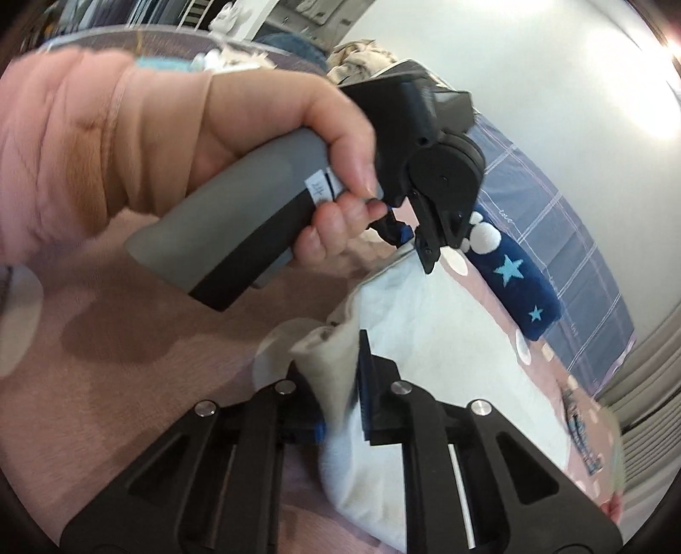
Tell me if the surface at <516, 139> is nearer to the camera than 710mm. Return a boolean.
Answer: False
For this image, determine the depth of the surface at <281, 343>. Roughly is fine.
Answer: About 123mm
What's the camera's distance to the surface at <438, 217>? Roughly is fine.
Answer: About 150mm
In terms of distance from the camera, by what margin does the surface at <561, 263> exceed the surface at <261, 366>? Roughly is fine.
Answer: About 692mm
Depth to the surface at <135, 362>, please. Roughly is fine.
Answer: About 77mm
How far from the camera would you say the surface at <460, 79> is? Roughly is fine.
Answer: About 972mm
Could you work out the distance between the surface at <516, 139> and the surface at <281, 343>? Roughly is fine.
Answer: About 1335mm
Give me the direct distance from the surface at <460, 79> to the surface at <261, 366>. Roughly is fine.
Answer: About 1479mm
